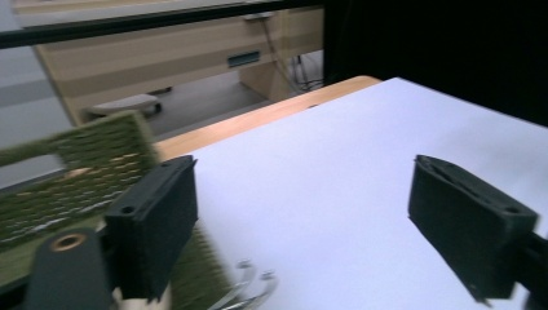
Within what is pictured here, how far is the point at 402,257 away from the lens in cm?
30.0

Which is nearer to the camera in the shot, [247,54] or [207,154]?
[207,154]

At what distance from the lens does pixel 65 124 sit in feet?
4.025

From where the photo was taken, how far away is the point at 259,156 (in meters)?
0.455

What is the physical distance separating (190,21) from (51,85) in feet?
2.109

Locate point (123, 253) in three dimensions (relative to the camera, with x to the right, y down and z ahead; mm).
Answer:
(-34, 22, 63)

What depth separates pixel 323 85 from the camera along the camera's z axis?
170.9 centimetres

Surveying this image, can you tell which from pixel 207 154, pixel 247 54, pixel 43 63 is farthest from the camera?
pixel 247 54

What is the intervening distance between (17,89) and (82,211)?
3.592 ft

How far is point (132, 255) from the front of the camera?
0.207 feet

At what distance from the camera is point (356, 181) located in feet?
1.319

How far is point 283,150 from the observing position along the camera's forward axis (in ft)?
1.532

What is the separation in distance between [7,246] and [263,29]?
1.559 m

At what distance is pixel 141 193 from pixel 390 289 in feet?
0.909

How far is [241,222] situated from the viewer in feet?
1.133

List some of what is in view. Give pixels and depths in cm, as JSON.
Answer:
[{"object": "basket wall", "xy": [84, 168], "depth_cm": 32.4}]

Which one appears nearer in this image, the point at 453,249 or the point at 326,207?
the point at 453,249

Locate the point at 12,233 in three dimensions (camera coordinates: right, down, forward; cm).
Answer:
(-29.2, 8.7, 31.0)
